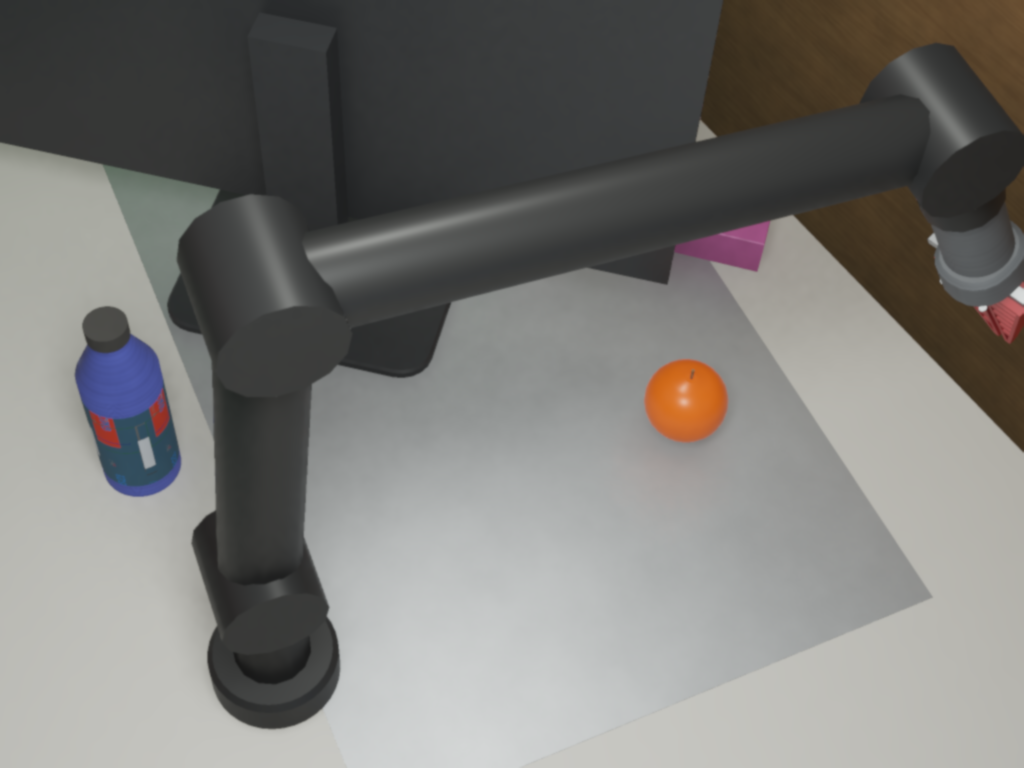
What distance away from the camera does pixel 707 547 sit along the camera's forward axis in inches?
46.40

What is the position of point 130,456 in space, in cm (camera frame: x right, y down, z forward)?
(-27.3, 5.2, 113.9)

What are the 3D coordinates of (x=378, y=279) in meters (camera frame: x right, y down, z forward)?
(-0.065, -0.051, 0.776)

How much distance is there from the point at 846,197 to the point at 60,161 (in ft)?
2.51

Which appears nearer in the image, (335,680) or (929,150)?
(929,150)

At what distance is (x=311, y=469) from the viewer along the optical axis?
47.37 inches

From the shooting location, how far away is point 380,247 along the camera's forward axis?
2.549 feet

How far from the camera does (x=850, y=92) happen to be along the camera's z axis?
5.258ft

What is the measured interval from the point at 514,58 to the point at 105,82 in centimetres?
32.5

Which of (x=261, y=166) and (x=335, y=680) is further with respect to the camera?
(x=261, y=166)

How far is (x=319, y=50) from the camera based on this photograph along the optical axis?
106.6cm

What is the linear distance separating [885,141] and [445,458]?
0.47m

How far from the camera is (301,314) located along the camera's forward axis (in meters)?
0.74

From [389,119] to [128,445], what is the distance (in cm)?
29.7

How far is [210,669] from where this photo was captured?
42.11 inches

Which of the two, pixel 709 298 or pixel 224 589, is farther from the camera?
pixel 709 298

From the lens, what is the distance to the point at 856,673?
1125 mm
